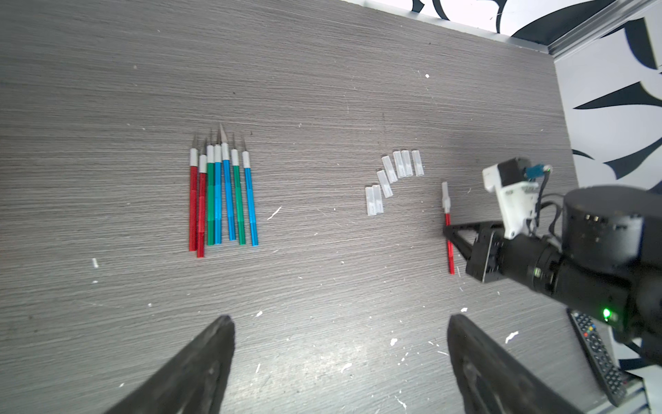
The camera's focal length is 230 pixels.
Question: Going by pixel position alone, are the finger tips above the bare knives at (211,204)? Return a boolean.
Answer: false

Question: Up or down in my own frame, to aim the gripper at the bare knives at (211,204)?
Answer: down

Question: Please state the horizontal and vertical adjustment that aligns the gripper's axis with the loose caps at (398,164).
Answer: right 98 millimeters and down 34 millimeters

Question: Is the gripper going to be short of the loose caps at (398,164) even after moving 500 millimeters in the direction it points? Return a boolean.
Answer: false

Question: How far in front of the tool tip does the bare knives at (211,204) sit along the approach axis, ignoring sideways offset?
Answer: 186 millimeters

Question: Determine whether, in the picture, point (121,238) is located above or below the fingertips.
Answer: above

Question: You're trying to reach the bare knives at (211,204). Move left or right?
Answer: left

